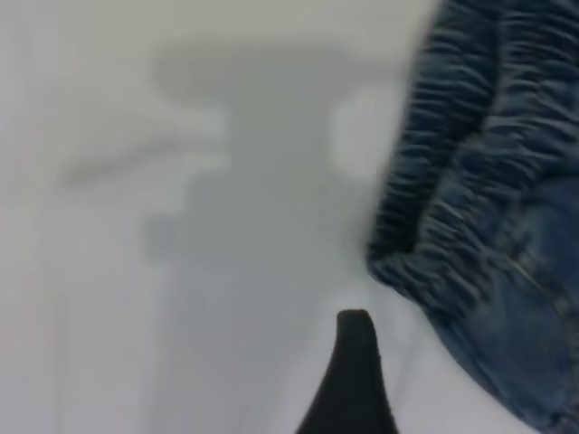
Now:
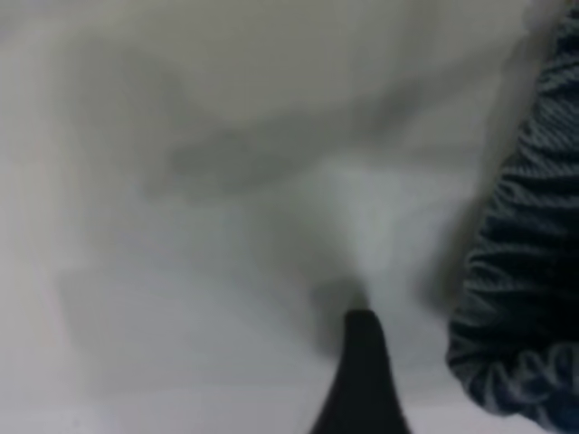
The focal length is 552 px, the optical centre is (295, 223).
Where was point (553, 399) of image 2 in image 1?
on the gripper
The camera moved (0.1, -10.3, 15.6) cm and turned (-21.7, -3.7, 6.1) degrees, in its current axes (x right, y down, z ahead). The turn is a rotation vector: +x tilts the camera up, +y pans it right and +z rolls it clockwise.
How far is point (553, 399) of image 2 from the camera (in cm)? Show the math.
Same point in image 1: it moves with the camera, so can't triangulate
Depth ≈ 10.3 cm
